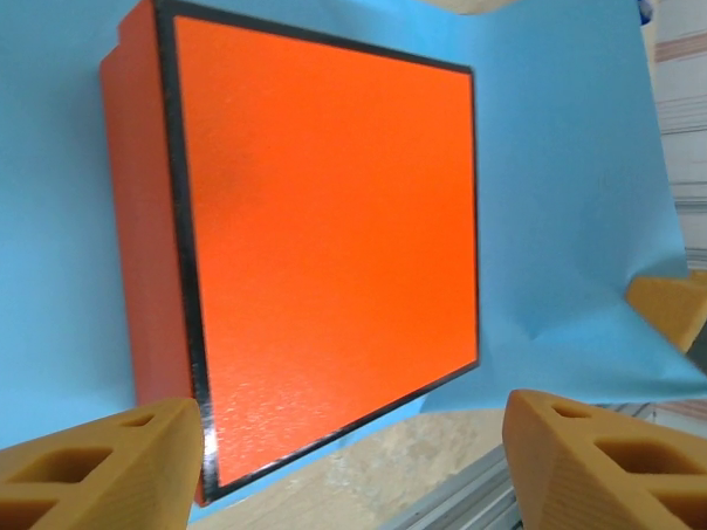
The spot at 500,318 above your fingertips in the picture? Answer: yes
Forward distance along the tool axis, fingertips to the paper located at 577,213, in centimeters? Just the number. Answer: 17.9
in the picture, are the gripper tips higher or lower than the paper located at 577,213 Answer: lower
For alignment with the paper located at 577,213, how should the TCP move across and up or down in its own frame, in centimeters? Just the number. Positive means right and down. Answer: [13.4, 2.7]
